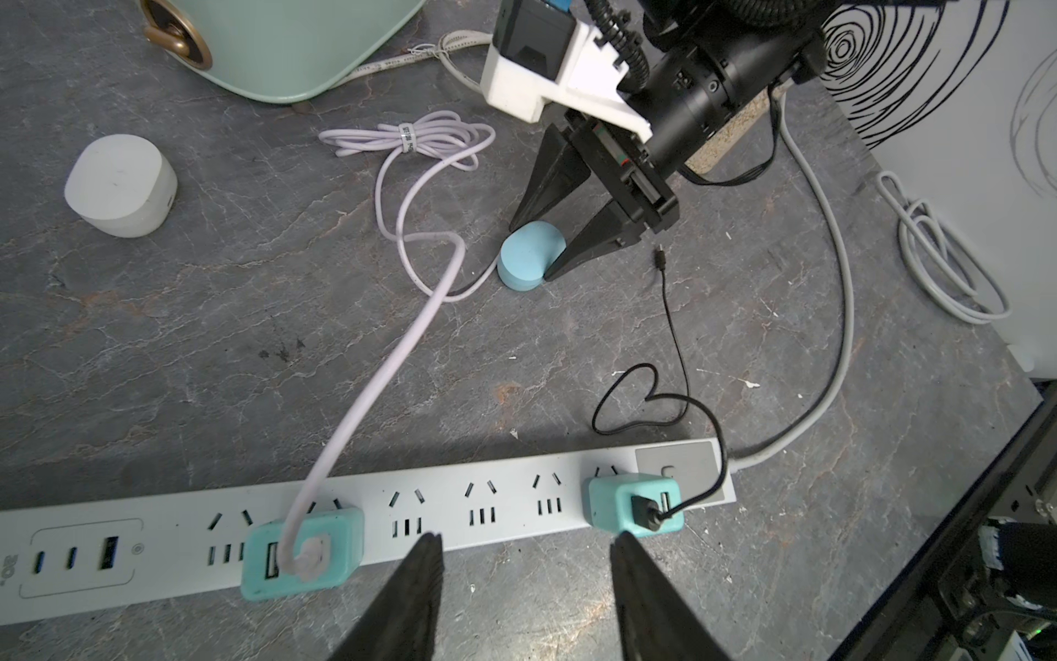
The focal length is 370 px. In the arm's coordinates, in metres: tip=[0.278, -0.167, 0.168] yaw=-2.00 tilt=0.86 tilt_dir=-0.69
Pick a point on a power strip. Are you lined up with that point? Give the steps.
Power strip: pixel (90, 556)
Going straight down, the gripper lands at: (461, 507)
Gap right in the picture ≈ -0.167 m
Gap up in the picture ≈ -0.016 m
Picture right, in the arm's axes = (cos(yaw), sin(yaw)) = (cos(-2.00), sin(-2.00)) = (-0.416, -0.909)
Picture up, in the arm's axes = (-sin(yaw), cos(yaw)) = (0.909, -0.416)
Move = gap right × picture right + gap up × picture up = -0.167 × (-0.416, -0.909) + (-0.016) × (0.909, -0.416) = (0.055, 0.158) m
Target = tip + move = (0.278, -0.167) + (0.055, 0.158) = (0.333, -0.009) m
Length of the move = √(0.055² + 0.158²) = 0.167 m
Lined up (within 0.02 m)? 0.167 ≥ 0.02, so no
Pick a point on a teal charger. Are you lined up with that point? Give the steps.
Teal charger: pixel (611, 489)
Going straight down, the gripper lands at: (461, 507)
Gap right in the picture ≈ 0.075 m
Gap up in the picture ≈ 0.009 m
Picture right, in the arm's axes = (cos(yaw), sin(yaw)) = (cos(-2.00), sin(-2.00)) = (-0.416, -0.909)
Picture up, in the arm's axes = (-sin(yaw), cos(yaw)) = (0.909, -0.416)
Move = gap right × picture right + gap up × picture up = 0.075 × (-0.416, -0.909) + 0.009 × (0.909, -0.416) = (-0.023, -0.072) m
Target = tip + move = (0.278, -0.167) + (-0.023, -0.072) = (0.255, -0.239) m
Length of the move = √((-0.023)² + (-0.072)²) = 0.076 m
Lined up (within 0.02 m)? 0.076 ≥ 0.02, so no
